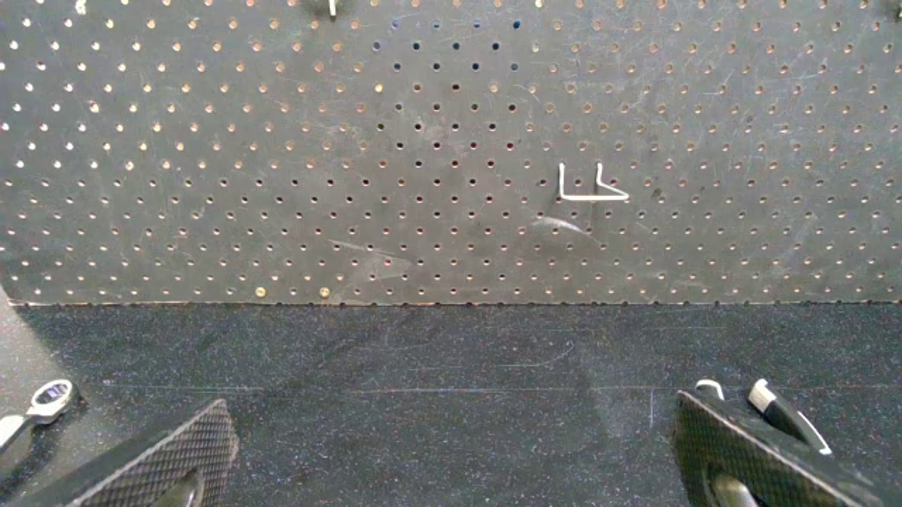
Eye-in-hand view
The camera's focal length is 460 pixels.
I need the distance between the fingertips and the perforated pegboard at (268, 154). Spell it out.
Two hundred seventy-eight millimetres.
